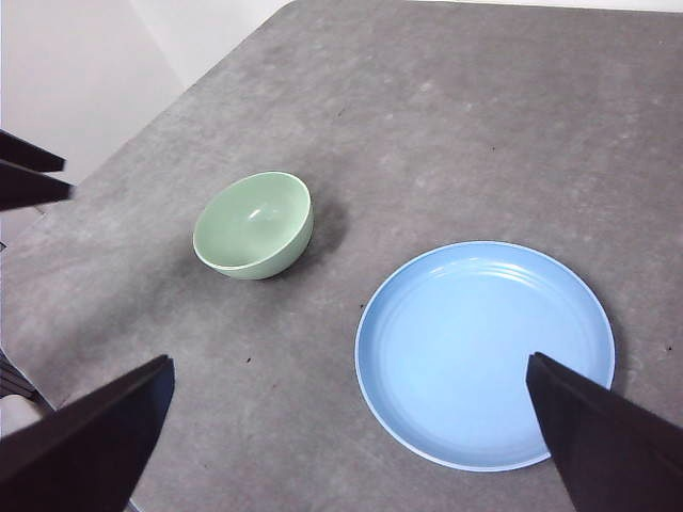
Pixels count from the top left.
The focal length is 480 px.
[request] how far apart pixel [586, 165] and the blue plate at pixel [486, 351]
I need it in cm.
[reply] Approx. 23.7 cm
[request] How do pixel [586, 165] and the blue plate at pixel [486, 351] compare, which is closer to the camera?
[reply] The blue plate at pixel [486, 351]
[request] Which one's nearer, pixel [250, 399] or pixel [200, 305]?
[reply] Pixel [250, 399]
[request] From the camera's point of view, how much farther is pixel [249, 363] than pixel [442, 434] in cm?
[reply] Approx. 9.8 cm
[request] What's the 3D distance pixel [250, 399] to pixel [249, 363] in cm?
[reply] Approx. 3.8 cm
